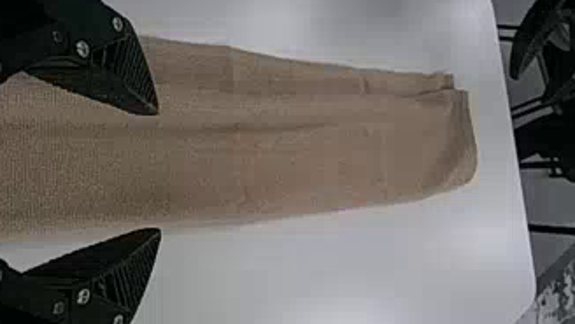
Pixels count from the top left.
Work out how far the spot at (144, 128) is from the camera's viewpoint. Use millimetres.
318 millimetres.
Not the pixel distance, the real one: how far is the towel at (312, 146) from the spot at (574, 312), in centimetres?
352 centimetres.
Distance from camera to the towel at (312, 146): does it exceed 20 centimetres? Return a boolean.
True
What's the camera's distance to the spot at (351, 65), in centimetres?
47 centimetres.
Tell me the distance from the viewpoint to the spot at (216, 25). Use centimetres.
37 centimetres.
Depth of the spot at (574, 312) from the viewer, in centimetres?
288 centimetres.
